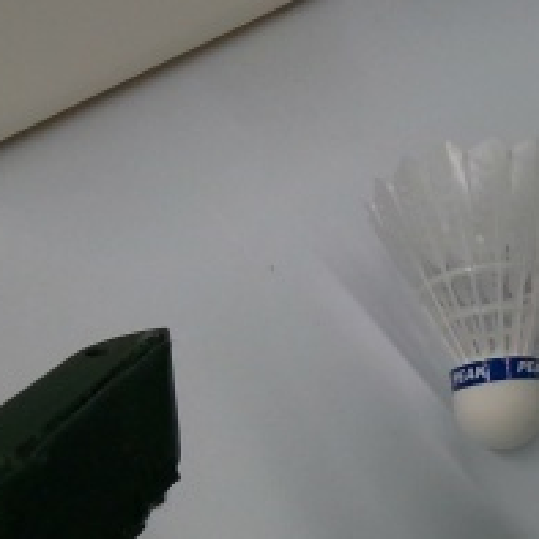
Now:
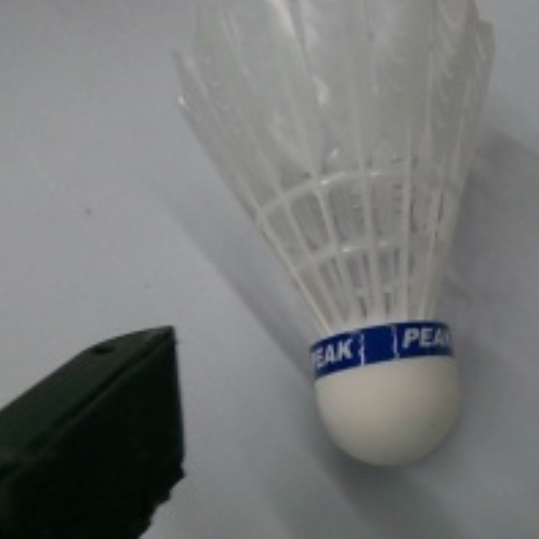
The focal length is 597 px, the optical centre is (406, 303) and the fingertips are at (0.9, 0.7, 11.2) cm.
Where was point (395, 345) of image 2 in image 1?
[508, 371]
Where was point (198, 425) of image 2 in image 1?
[351, 422]
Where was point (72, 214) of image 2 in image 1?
[258, 269]
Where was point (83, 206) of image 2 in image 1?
[267, 264]
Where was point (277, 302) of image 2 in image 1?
[413, 341]
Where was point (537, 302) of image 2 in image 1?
out of view
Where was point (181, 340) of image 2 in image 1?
[344, 363]
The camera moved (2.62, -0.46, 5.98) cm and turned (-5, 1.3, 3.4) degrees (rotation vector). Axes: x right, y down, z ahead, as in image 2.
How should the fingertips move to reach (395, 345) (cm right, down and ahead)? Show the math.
Match in image 1: (508, 371)
Lens distortion: small
Without the rotation = (508, 371) rotated by (5, -1.3, -3.4) degrees = (496, 313)
Parallax in x = 496 - 395 = 101 px
Pixels from centre = 496 - 406 = 90 px
Depth = (focal length · move right - pixels from centre · move ahead) / parallax = (597 · 2.62 - 90 · 5.98) / 101 = (1564.14 - 538.2) / 101 = 1025.94 / 101 = 10.2 cm
Right of the camera = (x - centre x) · depth / focal length = (395 - 406) · 10.2 / 597 = -0.2 cm
Down from the camera = (y - centre y) · depth / focal length = (345 - 303) · 10.2 / 597 = 0.7 cm
From the fingertips = (right, down, depth) - fingertips = (-0.2, 0.7, 10.2) - (0.9, 0.7, 11.2) = (-1.1, 0.0, -1.0) cm
Is that point where the fingertips would close? yes
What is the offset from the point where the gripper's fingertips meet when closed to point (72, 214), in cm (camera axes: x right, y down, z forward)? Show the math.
Match in image 1: (258, 269)
Lens distortion: small
Without the rotation = (258, 269) rotated by (5, -1.3, -3.4) degrees = (239, 225)
Parallax in x = 239 - 72 = 167 px
Pixels from centre = 239 - 406 = -167 px
Depth = (focal length · move right - pixels from centre · move ahead) / parallax = (597 · 2.62 - (-167) · 5.98) / 167 = (1564.14 - (-998.66)) / 167 = 2562.8 / 167 = 15.3 cm
Right of the camera = (x - centre x) · depth / focal length = (72 - 406) · 15.3 / 597 = -8.6 cm
Down from the camera = (y - centre y) · depth / focal length = (214 - 303) · 15.3 / 597 = -2.3 cm
From the fingertips = (right, down, depth) - fingertips = (-8.6, -2.3, 15.3) - (0.9, 0.7, 11.2) = (-9.5, -3.0, 4.1) cm
Is that point where the fingertips would close? no
